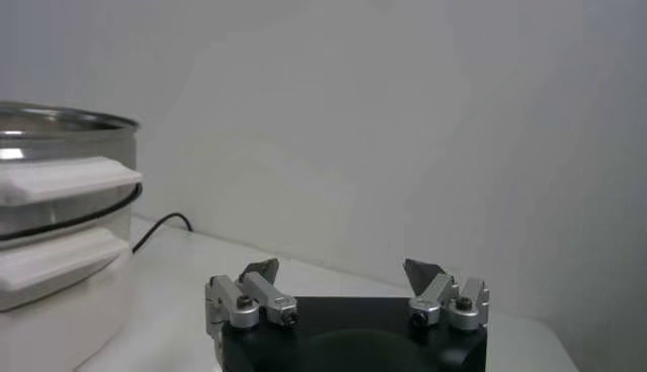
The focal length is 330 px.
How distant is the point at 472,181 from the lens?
1.583ft

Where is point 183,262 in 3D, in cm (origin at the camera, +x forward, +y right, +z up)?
(52.4, -22.9, -11.9)

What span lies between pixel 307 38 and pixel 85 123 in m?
0.330

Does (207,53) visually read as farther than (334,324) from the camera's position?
Yes

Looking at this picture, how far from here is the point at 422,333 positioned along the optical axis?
141 mm

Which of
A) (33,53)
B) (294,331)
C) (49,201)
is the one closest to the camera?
(294,331)

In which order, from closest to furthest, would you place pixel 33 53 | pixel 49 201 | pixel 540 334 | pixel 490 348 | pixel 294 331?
pixel 294 331 → pixel 49 201 → pixel 490 348 → pixel 540 334 → pixel 33 53

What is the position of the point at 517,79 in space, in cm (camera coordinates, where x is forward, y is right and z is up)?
(44.2, 25.6, 14.5)

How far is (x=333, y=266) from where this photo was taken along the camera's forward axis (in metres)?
0.571

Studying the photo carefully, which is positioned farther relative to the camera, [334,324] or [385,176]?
[385,176]

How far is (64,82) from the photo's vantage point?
0.673 meters

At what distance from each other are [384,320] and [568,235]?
440mm

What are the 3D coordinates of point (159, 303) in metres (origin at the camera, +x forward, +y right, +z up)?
(0.414, -0.212, -0.147)

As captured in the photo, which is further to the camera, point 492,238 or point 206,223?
point 206,223

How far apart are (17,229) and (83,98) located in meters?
0.563

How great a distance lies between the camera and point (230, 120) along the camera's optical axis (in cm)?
58.2

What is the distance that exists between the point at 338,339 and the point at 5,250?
0.237 metres

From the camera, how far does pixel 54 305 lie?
0.263 m

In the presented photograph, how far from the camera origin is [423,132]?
490 millimetres

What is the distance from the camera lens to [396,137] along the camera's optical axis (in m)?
0.502

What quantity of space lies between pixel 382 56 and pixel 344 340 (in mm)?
444

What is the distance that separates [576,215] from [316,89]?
416 millimetres

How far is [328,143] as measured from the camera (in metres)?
0.537
